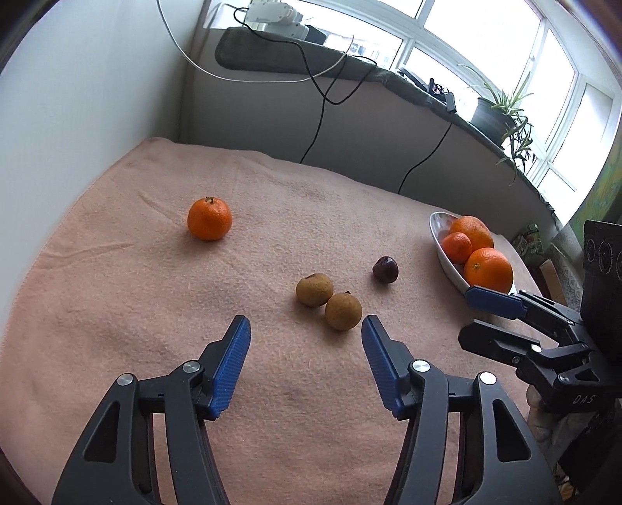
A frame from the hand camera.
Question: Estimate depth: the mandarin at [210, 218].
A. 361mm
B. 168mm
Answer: B

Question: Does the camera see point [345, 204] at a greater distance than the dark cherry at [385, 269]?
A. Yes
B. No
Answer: A

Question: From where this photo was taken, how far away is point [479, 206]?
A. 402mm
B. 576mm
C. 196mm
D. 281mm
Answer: B

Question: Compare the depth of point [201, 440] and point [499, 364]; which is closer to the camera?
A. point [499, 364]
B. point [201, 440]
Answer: B

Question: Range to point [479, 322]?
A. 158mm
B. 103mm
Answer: B

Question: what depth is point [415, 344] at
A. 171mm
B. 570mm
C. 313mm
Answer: A

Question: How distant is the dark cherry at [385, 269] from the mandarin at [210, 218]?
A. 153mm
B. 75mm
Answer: A

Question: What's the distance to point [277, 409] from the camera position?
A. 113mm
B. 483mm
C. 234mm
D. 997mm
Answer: A

